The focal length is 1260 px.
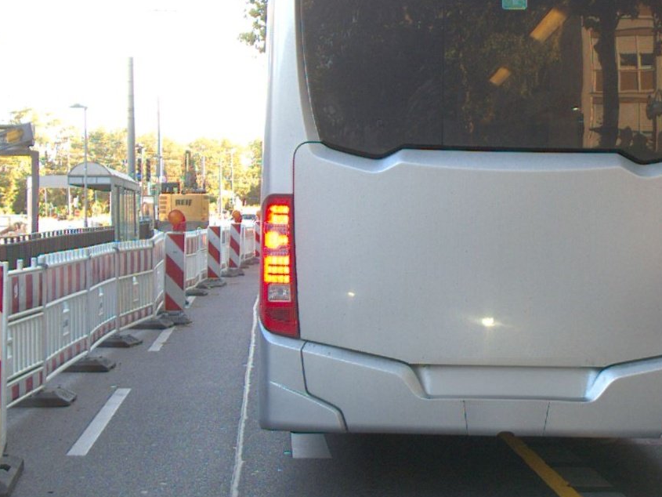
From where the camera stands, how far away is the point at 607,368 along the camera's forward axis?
6295 millimetres

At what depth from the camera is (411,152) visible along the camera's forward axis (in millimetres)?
6180

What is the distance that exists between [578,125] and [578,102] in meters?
0.11

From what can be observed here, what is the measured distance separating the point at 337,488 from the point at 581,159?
1938 mm

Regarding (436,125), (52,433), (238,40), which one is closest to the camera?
(436,125)

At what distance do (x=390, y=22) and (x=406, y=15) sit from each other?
0.27 feet

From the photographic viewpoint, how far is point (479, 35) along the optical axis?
6.26 meters

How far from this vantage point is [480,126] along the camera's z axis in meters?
6.26

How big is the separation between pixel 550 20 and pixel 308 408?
2.18 meters

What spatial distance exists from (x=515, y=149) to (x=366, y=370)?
4.20ft

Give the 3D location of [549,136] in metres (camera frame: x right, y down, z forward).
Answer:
(1.09, -0.54, 6.26)

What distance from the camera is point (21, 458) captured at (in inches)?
293

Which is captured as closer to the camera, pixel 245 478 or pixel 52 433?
pixel 245 478

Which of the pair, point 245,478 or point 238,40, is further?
point 238,40

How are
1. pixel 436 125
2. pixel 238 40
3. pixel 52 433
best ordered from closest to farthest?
pixel 436 125 < pixel 52 433 < pixel 238 40

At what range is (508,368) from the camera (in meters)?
6.26

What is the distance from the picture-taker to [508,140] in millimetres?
6223

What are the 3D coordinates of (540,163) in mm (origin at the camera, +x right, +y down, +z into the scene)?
(1035, -398, 6172)

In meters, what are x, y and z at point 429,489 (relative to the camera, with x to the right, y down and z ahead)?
(0.49, 1.14, 6.33)

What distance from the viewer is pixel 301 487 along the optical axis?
6195 millimetres

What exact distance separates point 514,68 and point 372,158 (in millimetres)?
981

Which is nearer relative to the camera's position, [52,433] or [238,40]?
[52,433]

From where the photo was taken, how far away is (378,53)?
6.24 meters
